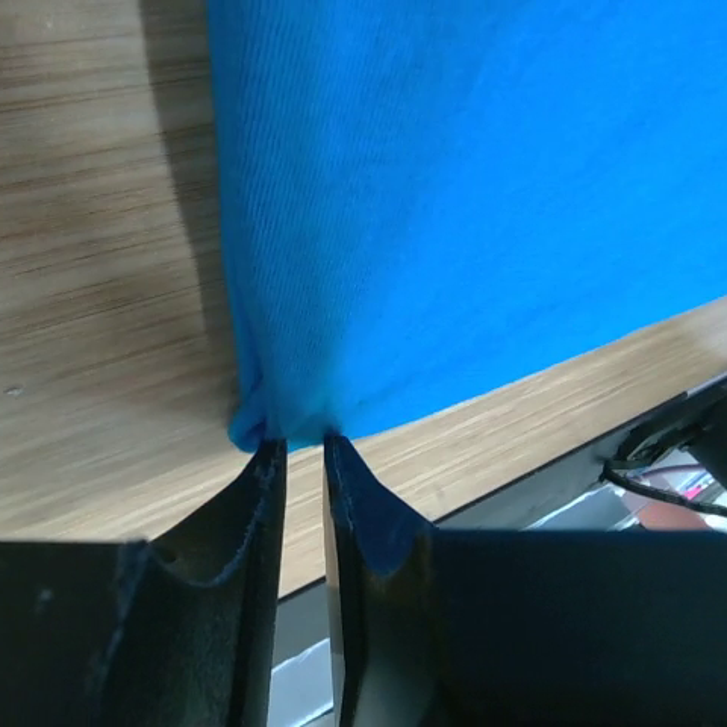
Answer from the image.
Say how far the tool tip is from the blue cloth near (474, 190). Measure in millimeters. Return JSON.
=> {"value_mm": 74}
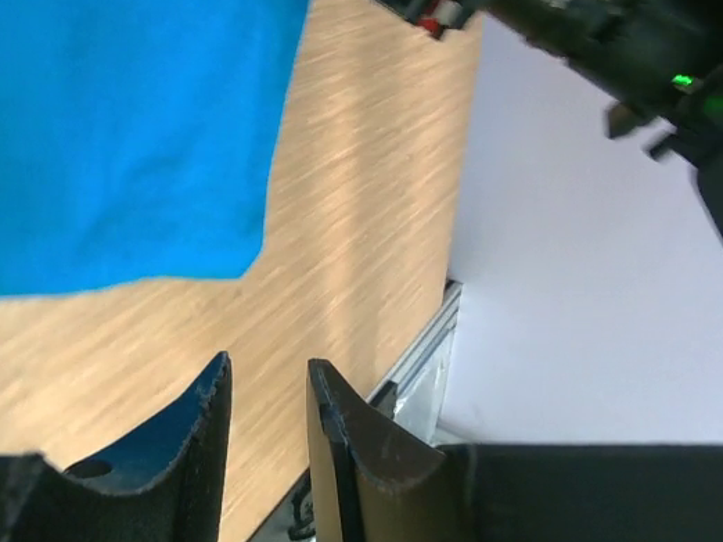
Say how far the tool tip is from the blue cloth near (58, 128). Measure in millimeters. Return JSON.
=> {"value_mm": 114}
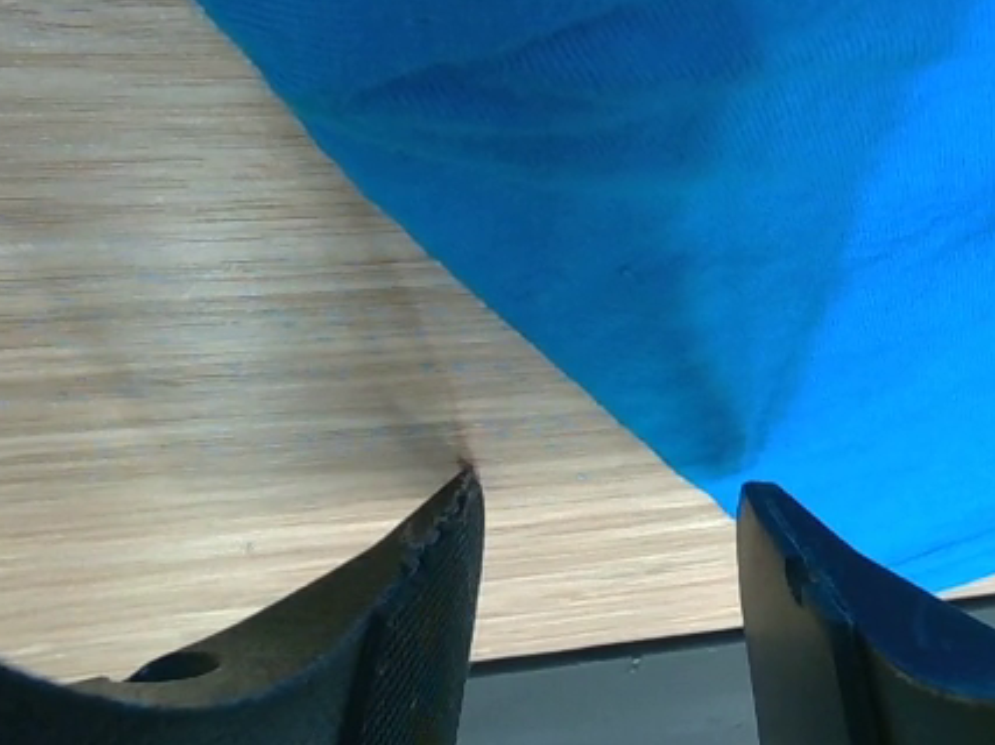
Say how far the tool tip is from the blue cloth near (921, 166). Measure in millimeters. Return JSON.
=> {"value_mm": 71}
